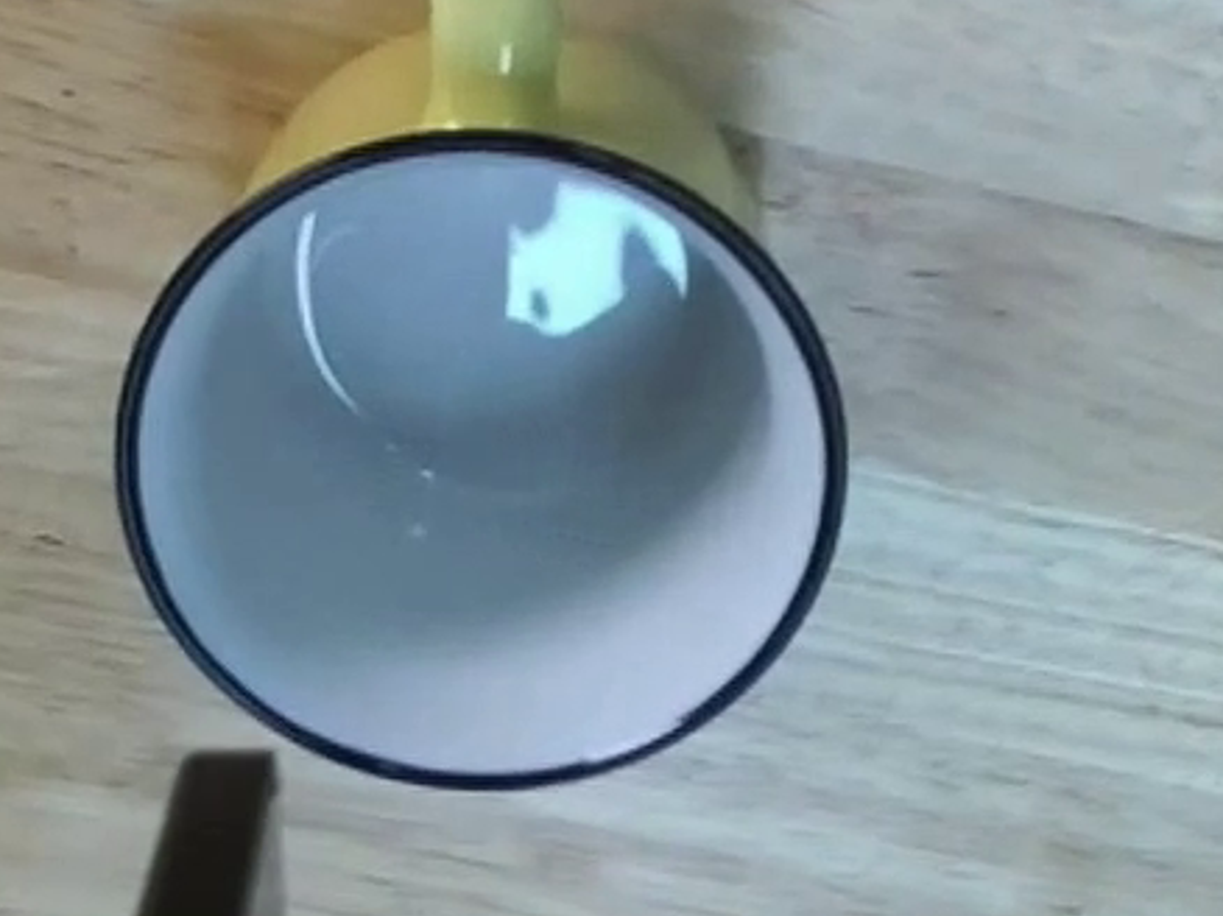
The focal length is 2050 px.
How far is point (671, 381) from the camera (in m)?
0.34
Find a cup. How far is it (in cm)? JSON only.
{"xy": [478, 437], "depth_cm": 34.7}
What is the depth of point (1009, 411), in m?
0.35
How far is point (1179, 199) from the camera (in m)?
0.33
